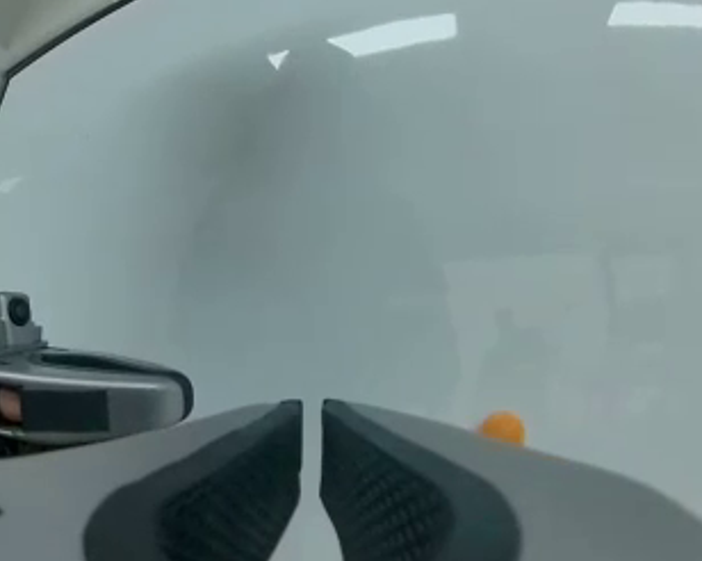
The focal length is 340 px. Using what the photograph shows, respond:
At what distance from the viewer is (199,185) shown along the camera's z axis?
0.304 m

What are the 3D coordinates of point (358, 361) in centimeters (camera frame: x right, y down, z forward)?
(0.6, 6.1, 26.0)

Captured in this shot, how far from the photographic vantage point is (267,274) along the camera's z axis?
0.922 feet

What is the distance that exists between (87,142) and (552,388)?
0.567 metres

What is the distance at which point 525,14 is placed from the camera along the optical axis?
0.247m

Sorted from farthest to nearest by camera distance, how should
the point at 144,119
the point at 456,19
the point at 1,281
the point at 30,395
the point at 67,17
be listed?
1. the point at 67,17
2. the point at 1,281
3. the point at 144,119
4. the point at 456,19
5. the point at 30,395

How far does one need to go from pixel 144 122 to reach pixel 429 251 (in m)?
0.349

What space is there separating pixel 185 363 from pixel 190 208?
0.148 meters

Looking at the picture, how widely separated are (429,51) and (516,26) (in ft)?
0.279

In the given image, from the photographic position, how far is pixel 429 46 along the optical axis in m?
0.265

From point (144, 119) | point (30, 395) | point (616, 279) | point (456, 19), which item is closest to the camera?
point (30, 395)

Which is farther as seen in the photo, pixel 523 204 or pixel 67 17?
pixel 67 17

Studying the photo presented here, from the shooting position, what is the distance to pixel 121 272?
318 mm

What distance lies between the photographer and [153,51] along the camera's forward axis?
0.343 m

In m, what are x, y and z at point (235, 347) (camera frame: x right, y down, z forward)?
(-0.097, 0.059, 0.283)

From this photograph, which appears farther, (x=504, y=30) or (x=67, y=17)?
(x=67, y=17)

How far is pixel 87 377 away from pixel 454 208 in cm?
24.9

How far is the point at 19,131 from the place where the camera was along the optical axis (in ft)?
1.362

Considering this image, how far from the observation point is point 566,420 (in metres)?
0.225

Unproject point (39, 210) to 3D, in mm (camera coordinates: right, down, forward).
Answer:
(-443, -87, 368)

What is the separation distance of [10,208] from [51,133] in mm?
148

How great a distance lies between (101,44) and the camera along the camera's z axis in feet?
1.241
